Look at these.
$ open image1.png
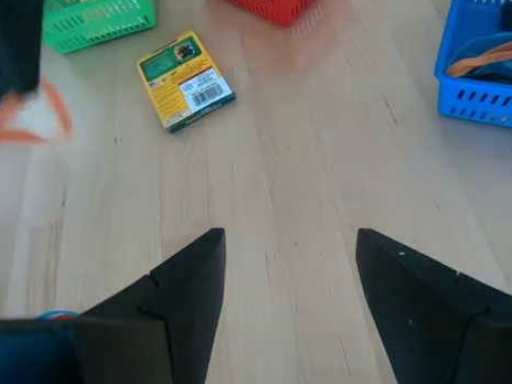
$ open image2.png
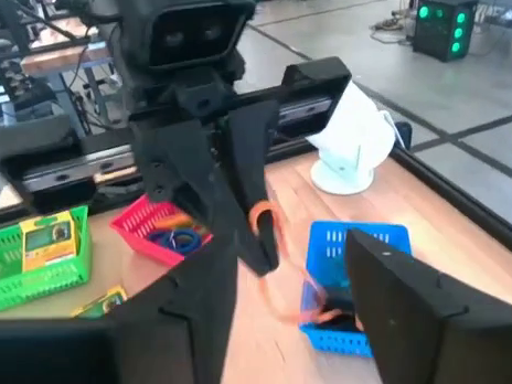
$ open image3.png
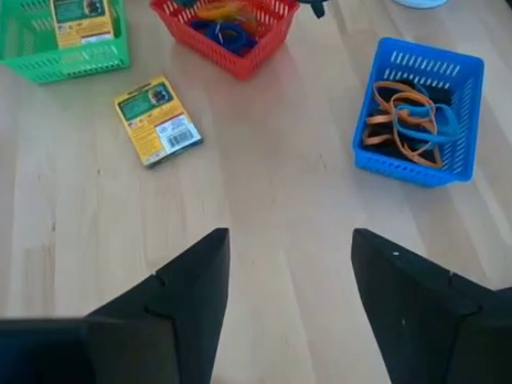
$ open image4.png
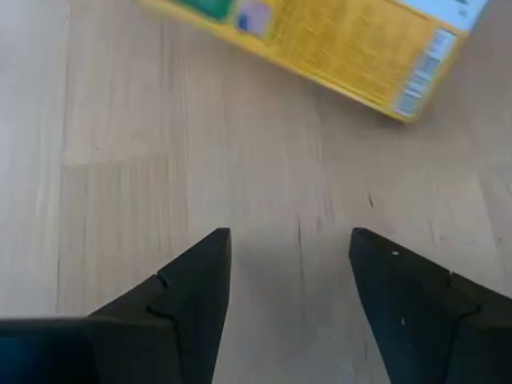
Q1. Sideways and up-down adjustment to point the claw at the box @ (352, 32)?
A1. 1.5 centimetres to the right / 6.0 centimetres up

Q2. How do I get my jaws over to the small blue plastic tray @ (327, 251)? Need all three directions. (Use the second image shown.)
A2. 7.3 centimetres to the right / 18.9 centimetres down / 30.7 centimetres forward

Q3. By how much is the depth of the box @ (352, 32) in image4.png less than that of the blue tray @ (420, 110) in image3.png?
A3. 27.5 centimetres

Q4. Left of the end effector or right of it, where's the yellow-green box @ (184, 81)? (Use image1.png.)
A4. left

